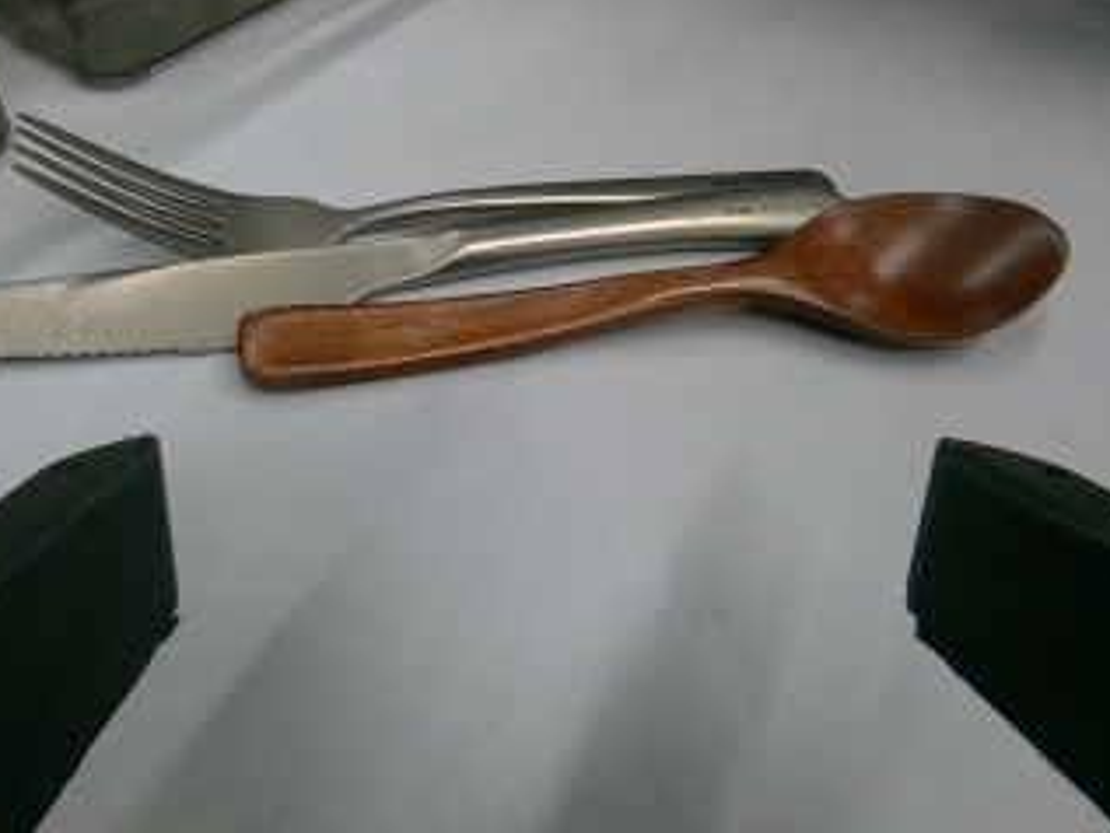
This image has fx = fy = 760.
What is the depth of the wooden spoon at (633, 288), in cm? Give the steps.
Actual size ~ 17.8 cm
Endpoints: (248, 315), (1065, 259)
Size in pixels = sqrt((1065 - 248)**2 + (315 - 259)**2) = 819 px
Depth = focal length * actual size / size in pixels = 760 * 17.8 / 819 = 16.5 cm
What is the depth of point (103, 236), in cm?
16.1
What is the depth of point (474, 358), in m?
0.15
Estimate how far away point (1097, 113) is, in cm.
25.4
